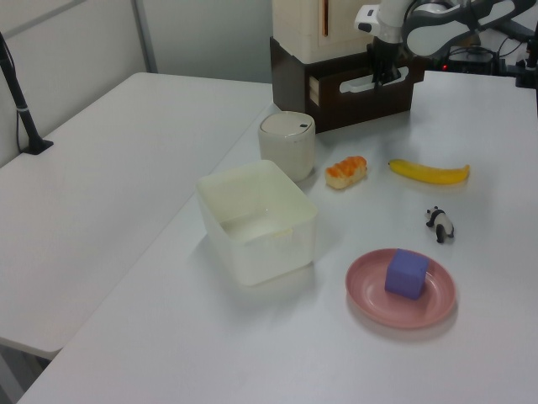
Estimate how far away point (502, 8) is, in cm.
92.8
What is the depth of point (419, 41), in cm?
102.6
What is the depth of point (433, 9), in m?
1.015
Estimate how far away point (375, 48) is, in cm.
122.1
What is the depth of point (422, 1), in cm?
105.7
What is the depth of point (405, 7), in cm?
108.7
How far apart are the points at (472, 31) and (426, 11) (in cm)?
9.9
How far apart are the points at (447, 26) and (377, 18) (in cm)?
21.3
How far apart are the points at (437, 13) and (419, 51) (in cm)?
7.9
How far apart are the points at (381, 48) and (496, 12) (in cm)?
30.8
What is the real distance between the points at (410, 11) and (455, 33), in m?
0.145
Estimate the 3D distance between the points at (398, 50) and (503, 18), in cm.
29.4
